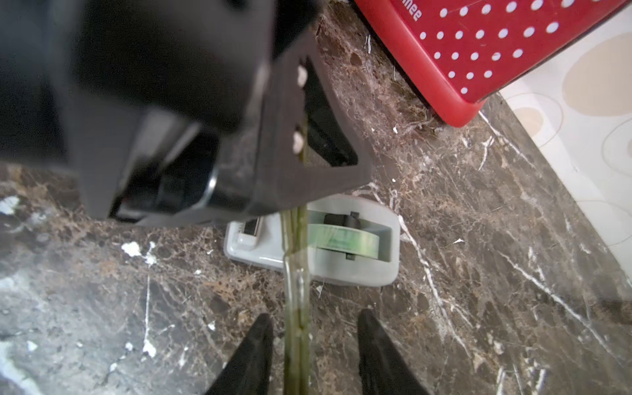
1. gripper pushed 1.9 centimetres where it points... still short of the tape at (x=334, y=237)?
Yes.
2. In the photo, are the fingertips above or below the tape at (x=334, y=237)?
Below.
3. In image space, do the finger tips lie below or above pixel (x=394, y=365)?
Above.
